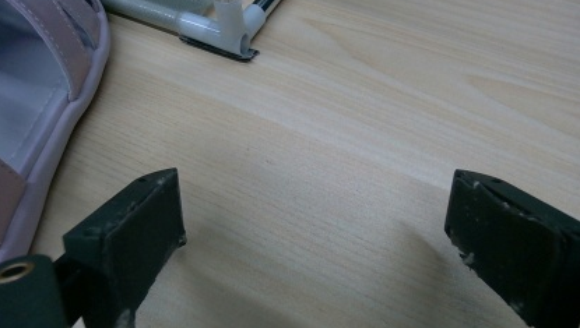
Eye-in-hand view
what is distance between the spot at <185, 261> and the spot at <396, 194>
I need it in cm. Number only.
8.0
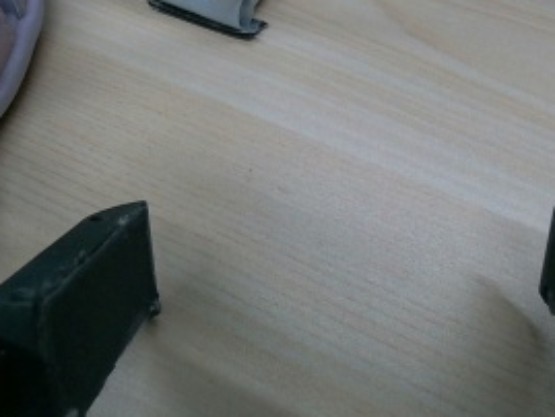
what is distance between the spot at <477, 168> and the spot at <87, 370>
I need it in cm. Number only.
10.5
